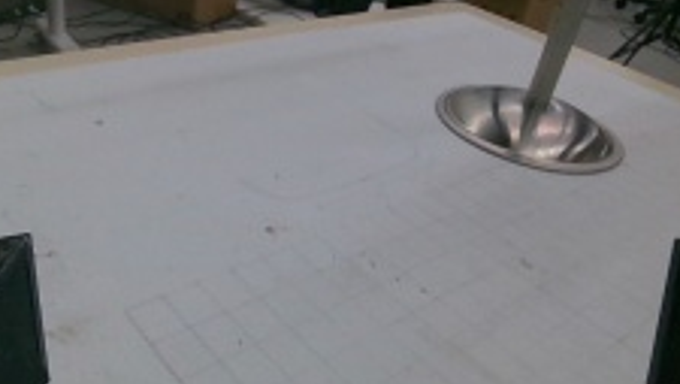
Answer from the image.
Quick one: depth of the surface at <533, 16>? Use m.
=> 2.835 m
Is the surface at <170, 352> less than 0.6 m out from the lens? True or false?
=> true
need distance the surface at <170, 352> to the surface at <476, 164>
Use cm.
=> 27.8 cm
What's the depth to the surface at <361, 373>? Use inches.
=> 11.2 in
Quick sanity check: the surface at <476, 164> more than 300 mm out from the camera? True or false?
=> true
